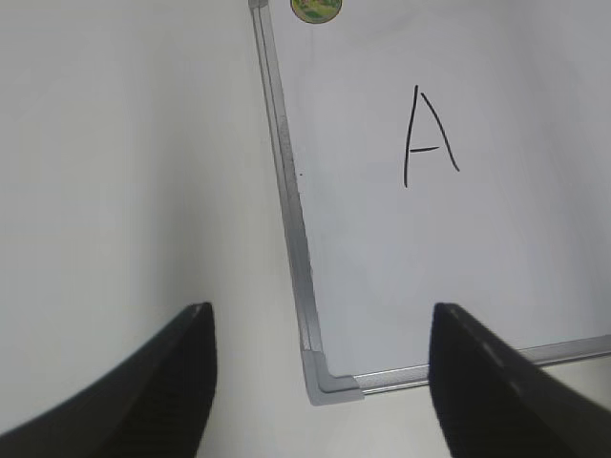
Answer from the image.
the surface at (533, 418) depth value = 0.070m
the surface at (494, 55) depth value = 0.475m
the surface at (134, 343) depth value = 0.415m
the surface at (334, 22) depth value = 0.489m
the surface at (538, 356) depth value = 0.406m
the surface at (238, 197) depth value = 0.448m
